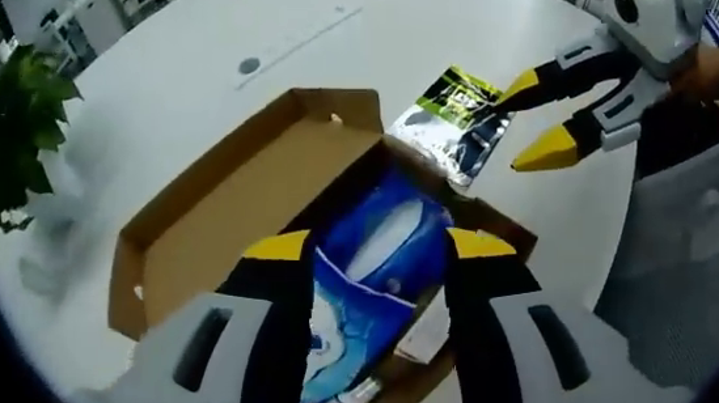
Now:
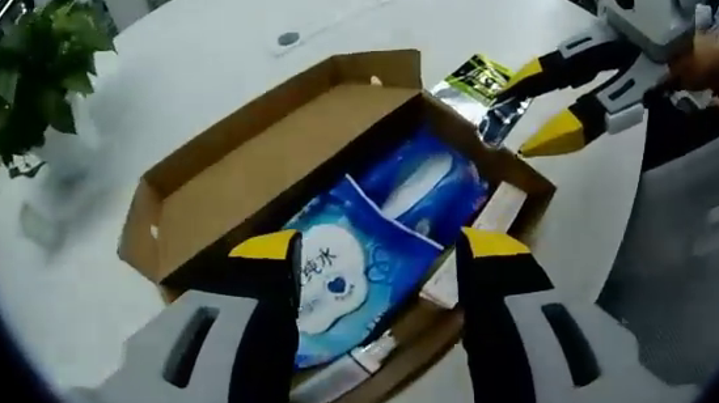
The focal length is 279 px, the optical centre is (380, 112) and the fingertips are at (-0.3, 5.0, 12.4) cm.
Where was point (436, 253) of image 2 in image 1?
[409, 311]
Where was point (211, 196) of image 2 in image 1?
[187, 249]
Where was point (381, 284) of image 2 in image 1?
[357, 340]
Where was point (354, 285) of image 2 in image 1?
[330, 342]
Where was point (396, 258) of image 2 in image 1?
[368, 317]
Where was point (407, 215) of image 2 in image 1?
[376, 274]
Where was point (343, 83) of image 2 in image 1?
[306, 116]
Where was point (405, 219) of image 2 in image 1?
[373, 278]
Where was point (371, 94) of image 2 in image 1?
[333, 135]
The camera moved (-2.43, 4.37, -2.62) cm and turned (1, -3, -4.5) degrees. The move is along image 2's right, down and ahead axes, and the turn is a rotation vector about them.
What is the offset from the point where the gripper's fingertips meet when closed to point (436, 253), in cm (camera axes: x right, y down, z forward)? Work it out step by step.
Match in image 1: (409, 311)
Lens distortion: too large to triangulate
Estimated depth ≈ 18.7 cm
Right of the camera ≈ 4.2 cm
Down from the camera ≈ 10.6 cm
From the fingertips = (right, down, depth) − fingertips = (4.2, 10.6, 18.7) − (-0.3, 5.0, 12.4) = (4.5, 5.6, 6.3) cm
Is that point where the fingertips would close? no
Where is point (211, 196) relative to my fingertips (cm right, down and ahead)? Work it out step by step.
Match in image 1: (187, 249)
Lens distortion: too large to triangulate
Estimated depth ≈ 21.8 cm
Right of the camera ≈ -16.0 cm
Down from the camera ≈ 8.0 cm
From the fingertips = (right, down, depth) − fingertips = (-16.0, 8.0, 21.8) − (-0.3, 5.0, 12.4) = (-15.7, 3.0, 9.4) cm
Is that point where the fingertips would close? no
